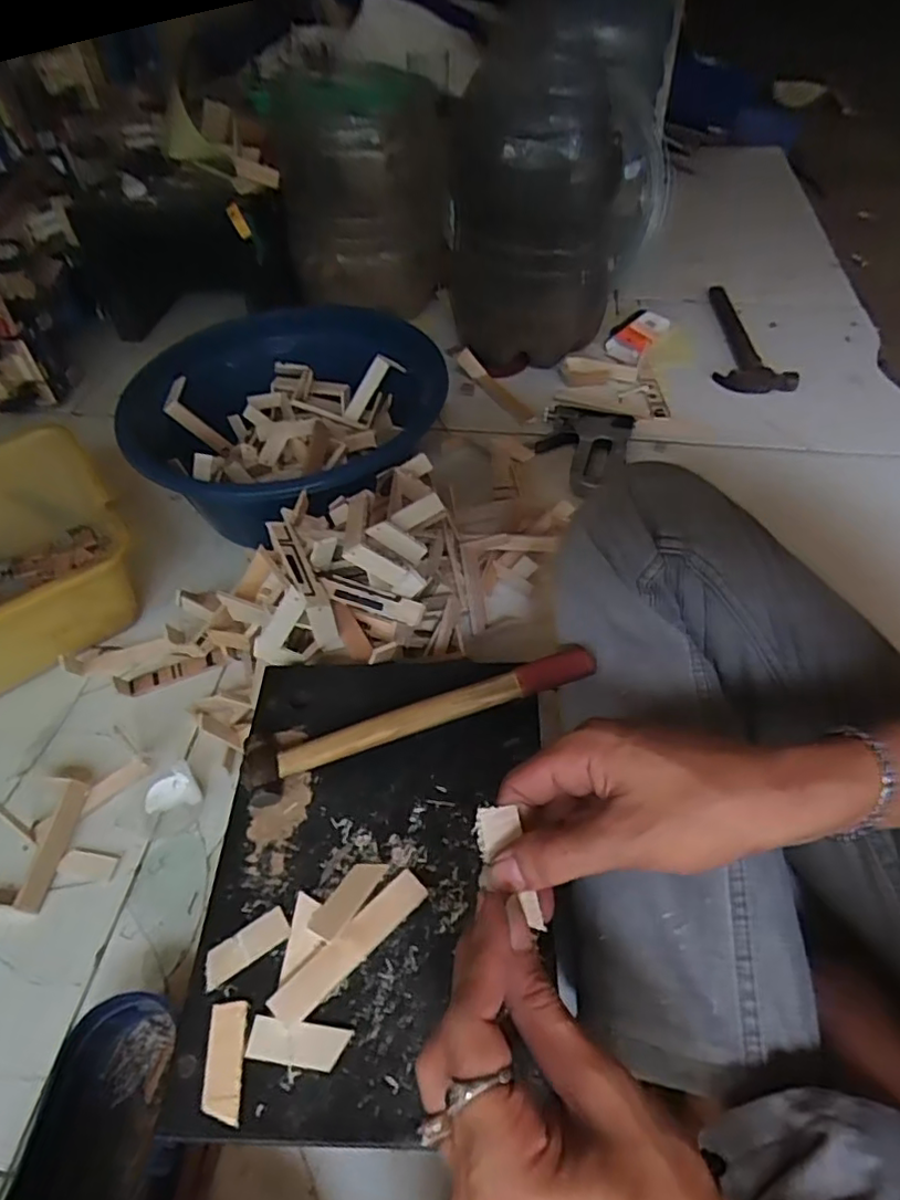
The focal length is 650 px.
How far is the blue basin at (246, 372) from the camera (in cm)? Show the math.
Edge pixels: (153, 483), (422, 332)
Physical size ≈ 35.6 cm
Size in the image = √((422 - 153)² + (483 - 332)²) = 308 px
Distance from the camera = focal length × physical size / size in the image = 650 × 35.6 / 308 = 75.1 cm
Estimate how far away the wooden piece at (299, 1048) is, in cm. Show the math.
Edge pixels: (248, 1037), (343, 1052)
Physical size ≈ 5.0 cm
Size in the image = √((343 - 248)² + (1052 - 1037)²) = 96 px
Distance from the camera = focal length × physical size / size in the image = 650 × 5.0 / 96 = 33.9 cm
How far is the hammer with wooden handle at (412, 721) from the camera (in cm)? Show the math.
Edge pixels: (243, 777), (595, 670)
Physical size ≈ 24.7 cm
Size in the image = √((595 - 243)² + (777 - 670)²) = 368 px
Distance from the camera = focal length × physical size / size in the image = 650 × 24.7 / 368 = 43.6 cm
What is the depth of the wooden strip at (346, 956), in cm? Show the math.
Edge pixels: (277, 1019), (418, 879)
Physical size ≈ 11.1 cm
Size in the image = √((418 - 277)² + (1019 - 879)²) = 199 px
Distance from the camera = focal length × physical size / size in the image = 650 × 11.1 / 199 = 36.3 cm
